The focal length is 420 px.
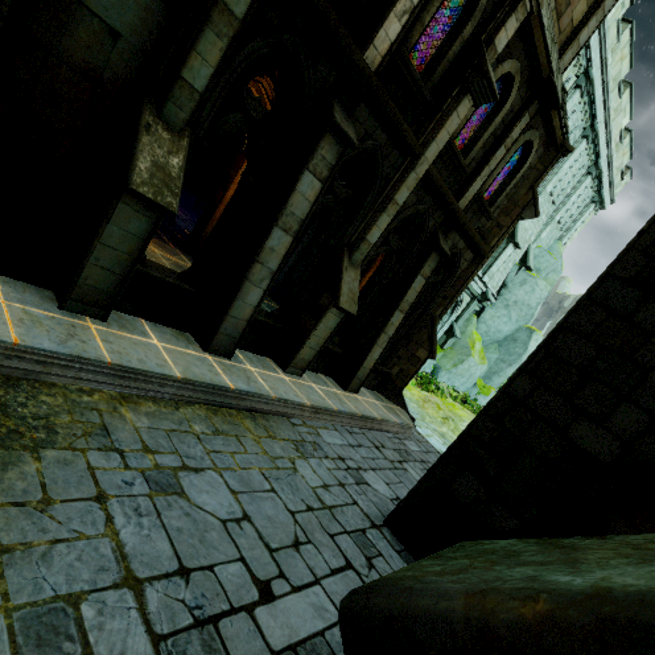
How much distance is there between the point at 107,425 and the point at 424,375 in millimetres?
19310

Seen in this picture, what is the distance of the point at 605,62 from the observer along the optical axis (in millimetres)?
19216

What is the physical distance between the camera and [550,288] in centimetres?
2697

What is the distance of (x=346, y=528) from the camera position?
601cm

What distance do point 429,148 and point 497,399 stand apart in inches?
220

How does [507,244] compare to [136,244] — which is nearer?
[136,244]

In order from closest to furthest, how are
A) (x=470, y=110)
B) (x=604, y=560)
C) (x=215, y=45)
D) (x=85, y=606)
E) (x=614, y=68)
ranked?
(x=604, y=560) → (x=85, y=606) → (x=215, y=45) → (x=470, y=110) → (x=614, y=68)

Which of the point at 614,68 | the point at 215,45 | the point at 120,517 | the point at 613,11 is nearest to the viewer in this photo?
the point at 120,517

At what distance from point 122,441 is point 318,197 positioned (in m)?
5.45

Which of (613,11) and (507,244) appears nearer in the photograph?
(613,11)

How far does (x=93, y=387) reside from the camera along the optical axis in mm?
5118

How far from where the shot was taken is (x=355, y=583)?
5045 mm

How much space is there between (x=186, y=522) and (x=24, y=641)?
182 cm

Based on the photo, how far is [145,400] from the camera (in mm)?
5612

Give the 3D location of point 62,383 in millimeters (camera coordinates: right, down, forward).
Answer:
(-3205, 690, 4818)

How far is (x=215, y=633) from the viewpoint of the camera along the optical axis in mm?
3251

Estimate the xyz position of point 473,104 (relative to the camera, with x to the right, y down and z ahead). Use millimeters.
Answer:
(2983, -4563, 9547)

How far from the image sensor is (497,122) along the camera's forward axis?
11.1 metres

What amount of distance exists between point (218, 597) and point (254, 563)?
686 millimetres

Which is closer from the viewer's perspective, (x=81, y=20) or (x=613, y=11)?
(x=81, y=20)

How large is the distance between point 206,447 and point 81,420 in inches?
66.2

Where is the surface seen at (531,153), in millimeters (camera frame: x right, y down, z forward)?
(5614, -4744, 12787)

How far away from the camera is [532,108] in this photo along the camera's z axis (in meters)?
11.4
